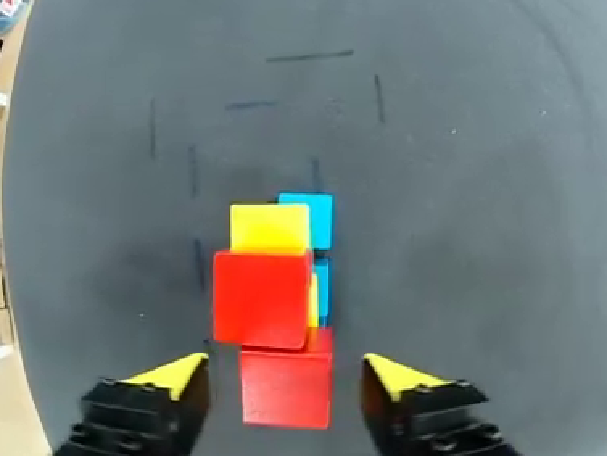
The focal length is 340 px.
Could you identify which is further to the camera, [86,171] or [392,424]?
[86,171]

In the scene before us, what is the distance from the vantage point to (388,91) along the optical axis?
21.5 centimetres

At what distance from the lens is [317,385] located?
103 mm

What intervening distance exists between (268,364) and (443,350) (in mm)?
165

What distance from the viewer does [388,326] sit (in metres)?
0.219

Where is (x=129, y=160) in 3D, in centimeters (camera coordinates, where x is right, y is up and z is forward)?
(-12.8, 5.1, 22.5)

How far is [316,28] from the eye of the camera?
216mm

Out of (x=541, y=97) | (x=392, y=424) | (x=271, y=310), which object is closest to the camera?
(x=392, y=424)

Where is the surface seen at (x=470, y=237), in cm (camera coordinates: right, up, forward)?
(11.6, -0.6, 21.5)

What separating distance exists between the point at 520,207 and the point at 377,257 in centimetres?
11.7

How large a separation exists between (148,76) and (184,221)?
0.387 feet

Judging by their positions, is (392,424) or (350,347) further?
(350,347)

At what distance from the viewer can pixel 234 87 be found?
22.0 centimetres

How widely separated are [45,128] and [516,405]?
1.550 feet

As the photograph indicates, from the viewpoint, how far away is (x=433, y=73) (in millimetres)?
213

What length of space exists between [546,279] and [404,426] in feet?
0.723

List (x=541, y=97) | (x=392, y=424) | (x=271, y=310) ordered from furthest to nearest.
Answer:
1. (x=541, y=97)
2. (x=271, y=310)
3. (x=392, y=424)

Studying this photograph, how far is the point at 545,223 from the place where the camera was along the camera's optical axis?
21.1 centimetres

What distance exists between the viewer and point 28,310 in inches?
9.15

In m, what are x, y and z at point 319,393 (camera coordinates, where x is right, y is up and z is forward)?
(0.006, -0.055, 0.103)

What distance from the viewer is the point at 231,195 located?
222 millimetres

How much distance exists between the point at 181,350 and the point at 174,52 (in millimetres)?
226

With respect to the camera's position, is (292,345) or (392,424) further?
(292,345)
